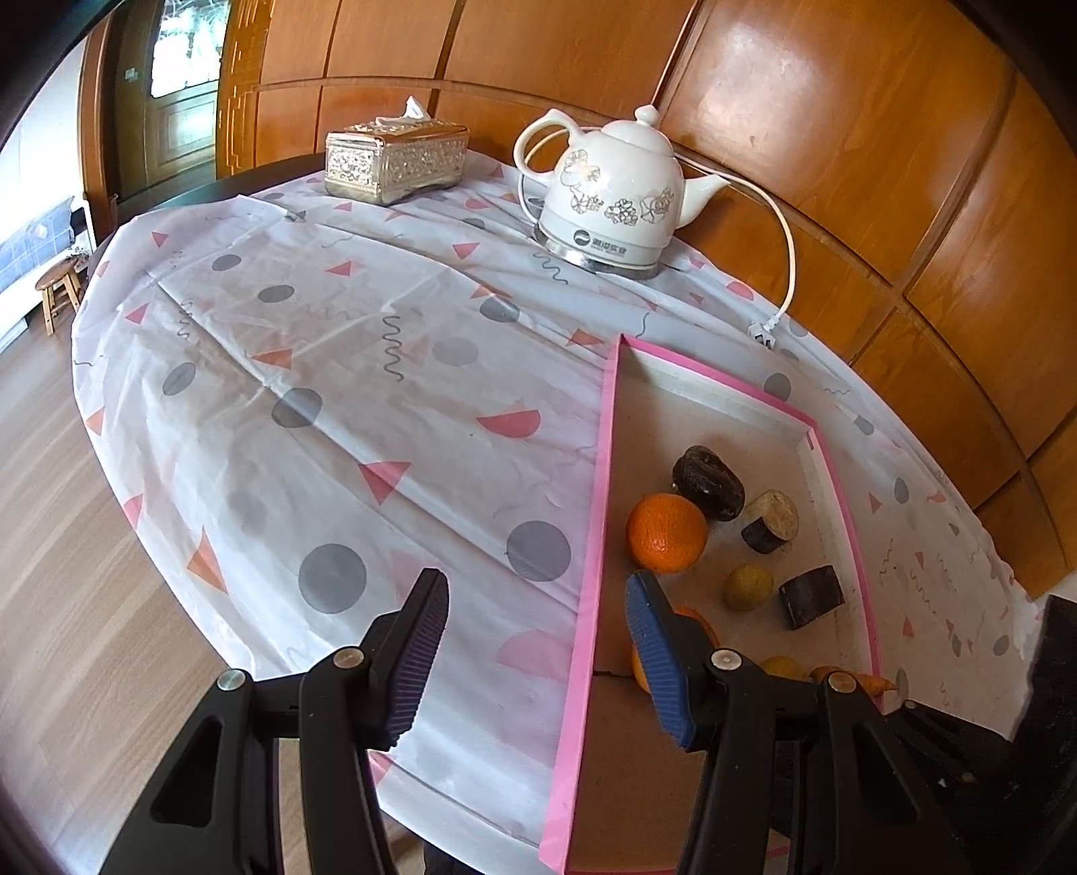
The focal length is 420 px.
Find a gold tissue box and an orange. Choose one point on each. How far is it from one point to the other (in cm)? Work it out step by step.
Gold tissue box: at (383, 159), depth ≈ 35.2 cm
Orange: at (667, 527), depth ≈ 17.3 cm
Difference across the image ≈ 44.5 cm
Depth difference = 35.2 − 17.3 = 17.9 cm
Straight-line distance = √(difference across the image² + depth difference²) = √(44.5² + 17.9²) = 48.0 cm
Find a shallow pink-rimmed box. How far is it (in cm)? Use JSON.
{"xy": [664, 402], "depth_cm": 28.1}
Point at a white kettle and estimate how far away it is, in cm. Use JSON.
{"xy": [618, 196], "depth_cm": 33.4}
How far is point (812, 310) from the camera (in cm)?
42.6
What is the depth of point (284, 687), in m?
0.064
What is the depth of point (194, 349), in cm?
20.3
